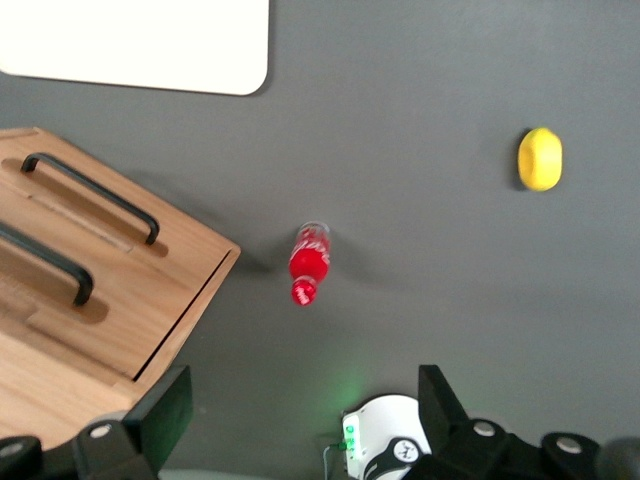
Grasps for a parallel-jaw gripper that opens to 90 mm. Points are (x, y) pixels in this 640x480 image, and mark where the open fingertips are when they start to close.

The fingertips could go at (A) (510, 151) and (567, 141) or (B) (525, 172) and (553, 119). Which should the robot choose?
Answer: A

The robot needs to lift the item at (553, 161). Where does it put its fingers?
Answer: [[519, 188], [556, 131]]

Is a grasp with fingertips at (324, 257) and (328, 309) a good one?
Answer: No

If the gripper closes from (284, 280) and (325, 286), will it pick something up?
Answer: Yes

